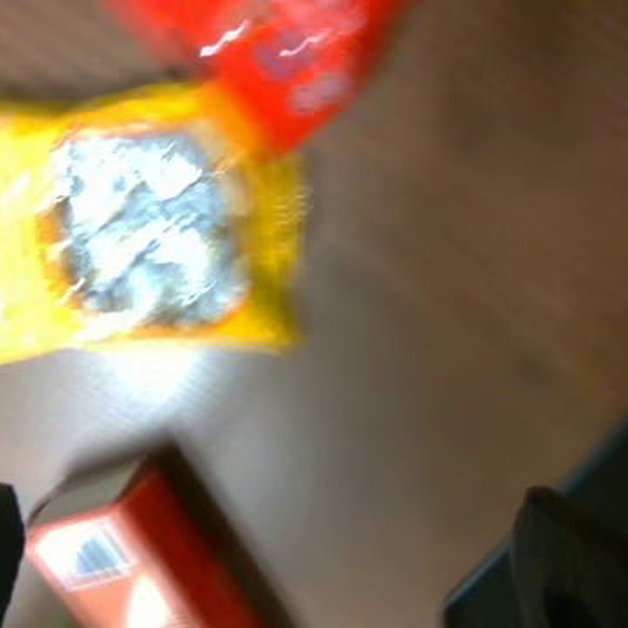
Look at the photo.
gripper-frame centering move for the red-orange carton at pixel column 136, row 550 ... Left: 5.7 cm, then down: 13.7 cm.
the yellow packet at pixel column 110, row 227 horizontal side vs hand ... Left.
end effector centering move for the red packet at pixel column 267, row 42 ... Right: 0.2 cm, then up: 7.1 cm.
